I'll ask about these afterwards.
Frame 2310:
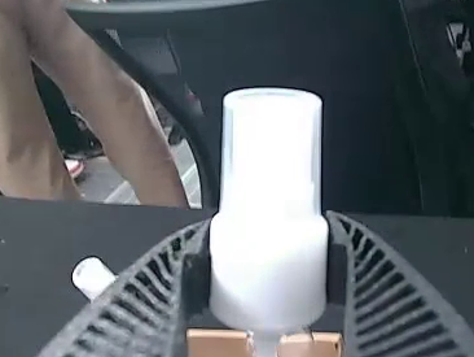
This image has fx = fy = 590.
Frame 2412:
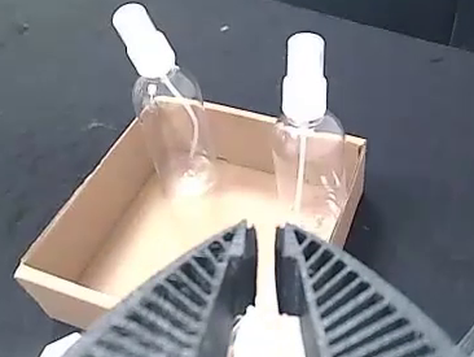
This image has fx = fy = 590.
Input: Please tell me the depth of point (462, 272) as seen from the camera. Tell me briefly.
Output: Measured from the camera, point (462, 272) is 330 mm away.
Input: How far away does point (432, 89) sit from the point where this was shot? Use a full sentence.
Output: In this image, the depth of point (432, 89) is roughly 411 mm.
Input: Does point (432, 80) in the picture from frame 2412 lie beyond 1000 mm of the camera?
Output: No
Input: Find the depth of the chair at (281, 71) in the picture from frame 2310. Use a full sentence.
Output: Relative to the camera, the chair at (281, 71) in the picture from frame 2310 sits at a depth of 628 mm.
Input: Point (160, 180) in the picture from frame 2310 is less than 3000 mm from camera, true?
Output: Yes
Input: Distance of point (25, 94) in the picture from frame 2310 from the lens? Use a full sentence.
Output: The distance from the camera to point (25, 94) in the picture from frame 2310 is 1068 mm.
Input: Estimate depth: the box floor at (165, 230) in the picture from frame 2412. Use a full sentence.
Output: The camera sees the box floor at (165, 230) in the picture from frame 2412 at a depth of 380 mm.
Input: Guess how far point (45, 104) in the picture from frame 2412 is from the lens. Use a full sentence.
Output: Point (45, 104) in the picture from frame 2412 lies at roughly 467 mm from the camera.
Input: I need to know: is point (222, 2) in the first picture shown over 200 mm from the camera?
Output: Yes
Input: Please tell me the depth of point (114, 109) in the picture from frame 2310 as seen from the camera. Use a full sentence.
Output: The scene depth at point (114, 109) in the picture from frame 2310 is 1184 mm.
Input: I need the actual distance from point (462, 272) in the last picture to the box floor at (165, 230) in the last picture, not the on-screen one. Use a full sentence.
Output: Taking depth into account, point (462, 272) in the last picture and the box floor at (165, 230) in the last picture are 181 mm apart.
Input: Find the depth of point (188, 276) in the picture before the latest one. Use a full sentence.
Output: Relative to the camera, point (188, 276) in the picture before the latest one sits at a depth of 115 mm.
